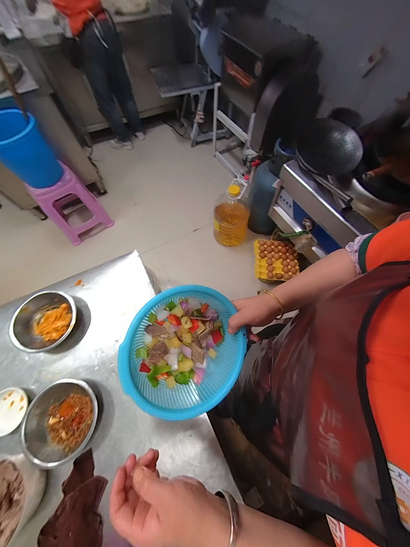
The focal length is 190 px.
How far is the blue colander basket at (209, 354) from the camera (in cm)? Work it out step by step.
Edges: (181, 285), (181, 420)
True size ≈ 22.6 cm
Size in the image = 420 − 285 = 135 px
Depth = focal length × true size ÷ size in the image = 190 × 22.6 ÷ 135 = 31.8 cm
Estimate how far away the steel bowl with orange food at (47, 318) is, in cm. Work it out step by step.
Edges: (10, 321), (76, 321)
True size ≈ 18.1 cm
Size in the image = 76 − 10 = 66 px
Depth = focal length × true size ÷ size in the image = 190 × 18.1 ÷ 66 = 52.1 cm
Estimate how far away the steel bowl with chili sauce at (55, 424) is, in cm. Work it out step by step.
Edges: (61, 379), (61, 465)
True size ≈ 20.9 cm
Size in the image = 465 − 379 = 86 px
Depth = focal length × true size ÷ size in the image = 190 × 20.9 ÷ 86 = 46.2 cm
